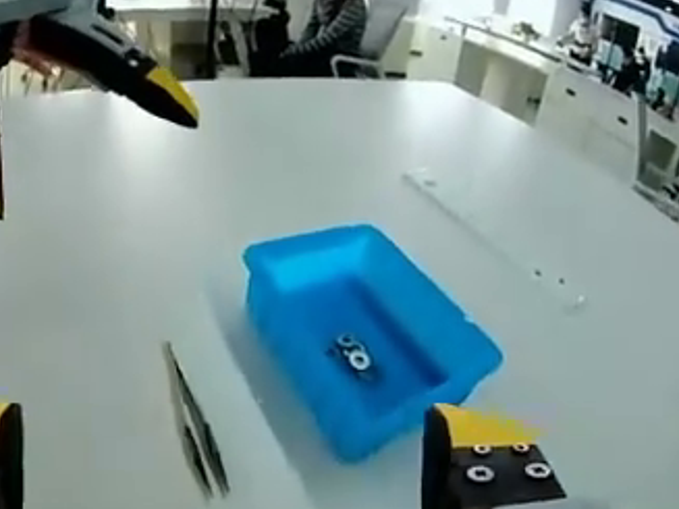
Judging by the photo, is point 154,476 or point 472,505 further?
point 154,476

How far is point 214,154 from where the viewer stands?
0.539m

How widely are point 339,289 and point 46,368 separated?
0.240 m

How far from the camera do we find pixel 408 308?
1.138 feet

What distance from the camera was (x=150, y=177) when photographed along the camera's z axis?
1.517 ft

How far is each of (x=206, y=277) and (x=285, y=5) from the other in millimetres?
2387

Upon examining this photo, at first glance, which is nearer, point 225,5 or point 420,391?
point 420,391

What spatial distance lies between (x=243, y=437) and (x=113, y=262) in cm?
19.4

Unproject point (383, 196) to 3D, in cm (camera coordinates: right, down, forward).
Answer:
(5.5, -7.0, 53.7)

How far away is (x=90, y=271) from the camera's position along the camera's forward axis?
32.2cm

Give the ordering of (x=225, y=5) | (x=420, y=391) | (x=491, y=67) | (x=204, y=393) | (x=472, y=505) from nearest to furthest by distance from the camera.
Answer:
(x=472, y=505) < (x=204, y=393) < (x=420, y=391) < (x=225, y=5) < (x=491, y=67)

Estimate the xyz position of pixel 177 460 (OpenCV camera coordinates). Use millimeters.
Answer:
(-86, 122, 223)

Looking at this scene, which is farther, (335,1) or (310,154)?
(335,1)

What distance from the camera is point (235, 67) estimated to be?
92.27 inches

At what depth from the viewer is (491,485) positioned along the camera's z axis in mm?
109

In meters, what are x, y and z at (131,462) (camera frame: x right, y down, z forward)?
(-0.110, 0.123, 0.212)

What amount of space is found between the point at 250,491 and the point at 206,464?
30mm

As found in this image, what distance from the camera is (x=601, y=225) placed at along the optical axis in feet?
2.049

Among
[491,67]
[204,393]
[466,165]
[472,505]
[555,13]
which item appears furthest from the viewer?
[555,13]

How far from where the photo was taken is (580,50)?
428.6cm

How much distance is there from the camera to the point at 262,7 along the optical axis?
211.2 centimetres

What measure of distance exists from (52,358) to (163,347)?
7.9 cm

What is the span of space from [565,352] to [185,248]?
0.371 m
